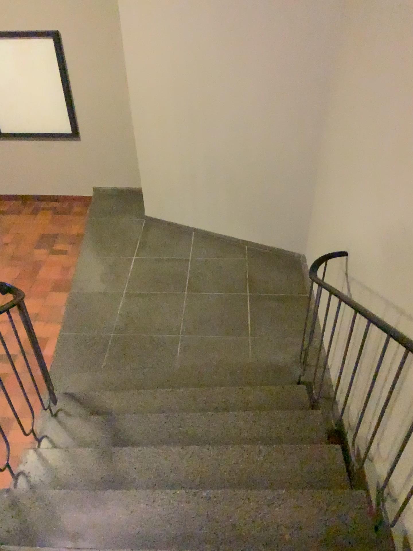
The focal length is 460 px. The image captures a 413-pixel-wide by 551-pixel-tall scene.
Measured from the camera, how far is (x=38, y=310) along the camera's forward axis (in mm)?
4297

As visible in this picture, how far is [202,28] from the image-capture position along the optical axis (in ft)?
12.3

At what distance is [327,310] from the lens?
10.4 feet

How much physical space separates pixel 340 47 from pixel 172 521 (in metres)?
3.05

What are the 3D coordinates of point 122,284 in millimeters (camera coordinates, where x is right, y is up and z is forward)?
(-801, -140, 4410)

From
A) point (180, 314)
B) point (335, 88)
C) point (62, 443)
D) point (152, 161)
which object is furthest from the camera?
point (152, 161)

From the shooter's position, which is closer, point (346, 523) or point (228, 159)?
point (346, 523)

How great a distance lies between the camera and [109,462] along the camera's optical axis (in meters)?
2.26

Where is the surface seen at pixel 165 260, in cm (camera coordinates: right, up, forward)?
(-41, 9, 470)

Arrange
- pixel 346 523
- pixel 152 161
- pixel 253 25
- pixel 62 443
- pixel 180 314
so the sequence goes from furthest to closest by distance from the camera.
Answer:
pixel 152 161 → pixel 180 314 → pixel 253 25 → pixel 62 443 → pixel 346 523

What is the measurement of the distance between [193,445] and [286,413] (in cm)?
67

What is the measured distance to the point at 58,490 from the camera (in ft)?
6.77

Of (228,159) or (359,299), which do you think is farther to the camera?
(228,159)

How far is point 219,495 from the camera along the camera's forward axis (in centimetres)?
198

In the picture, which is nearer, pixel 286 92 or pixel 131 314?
pixel 286 92

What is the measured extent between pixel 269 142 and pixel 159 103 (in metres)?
1.13

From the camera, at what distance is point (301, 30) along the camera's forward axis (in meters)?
3.44

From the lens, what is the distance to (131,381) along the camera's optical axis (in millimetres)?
3301

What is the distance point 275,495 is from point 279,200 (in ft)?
9.57

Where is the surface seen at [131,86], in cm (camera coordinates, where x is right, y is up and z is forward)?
(-70, 173, 432)

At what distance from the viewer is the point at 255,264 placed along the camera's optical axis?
460 cm

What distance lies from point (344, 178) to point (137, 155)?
2.47m

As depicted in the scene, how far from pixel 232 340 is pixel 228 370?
0.39 metres
